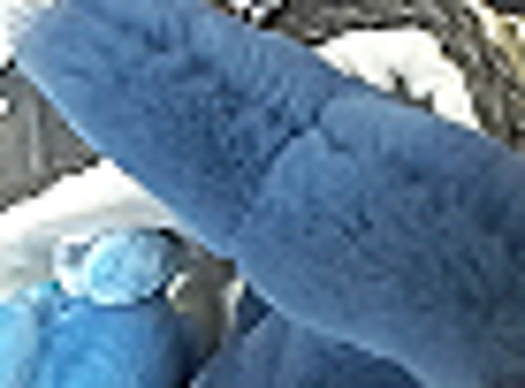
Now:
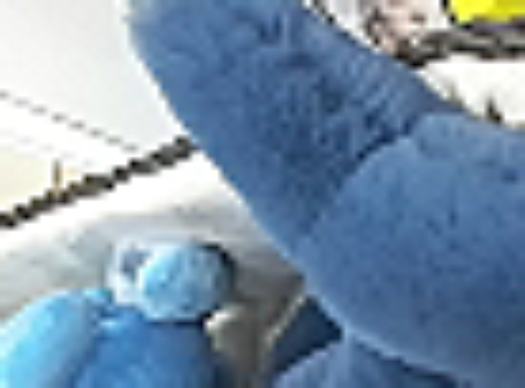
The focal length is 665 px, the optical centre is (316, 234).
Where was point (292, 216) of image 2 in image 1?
moved
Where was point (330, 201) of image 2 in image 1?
moved
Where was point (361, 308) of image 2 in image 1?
moved
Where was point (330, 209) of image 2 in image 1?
moved
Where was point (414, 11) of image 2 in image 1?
out of view
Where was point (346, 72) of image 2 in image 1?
moved
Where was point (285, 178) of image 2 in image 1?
moved
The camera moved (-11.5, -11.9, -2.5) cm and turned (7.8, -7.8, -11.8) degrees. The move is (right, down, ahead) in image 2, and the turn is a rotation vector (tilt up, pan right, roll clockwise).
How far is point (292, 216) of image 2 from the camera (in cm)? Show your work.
Match in image 1: it moved, so can't triangulate
Depth by eye ≈ 12.2 cm
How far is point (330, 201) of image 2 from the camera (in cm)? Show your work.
Match in image 1: it moved, so can't triangulate
Depth by eye ≈ 12.1 cm
